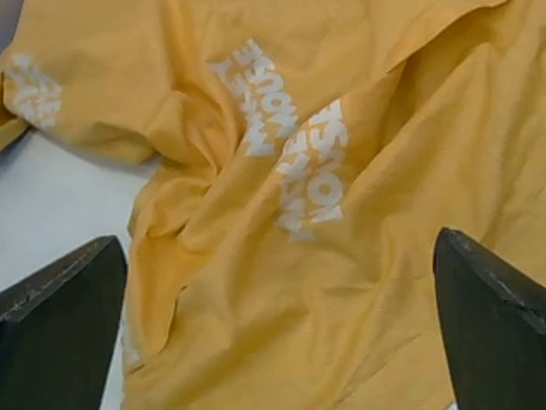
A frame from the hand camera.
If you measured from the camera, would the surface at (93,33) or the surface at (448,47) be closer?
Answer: The surface at (448,47).
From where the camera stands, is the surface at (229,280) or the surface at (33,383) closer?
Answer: The surface at (33,383).
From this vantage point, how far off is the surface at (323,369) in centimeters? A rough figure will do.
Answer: 46 centimetres.
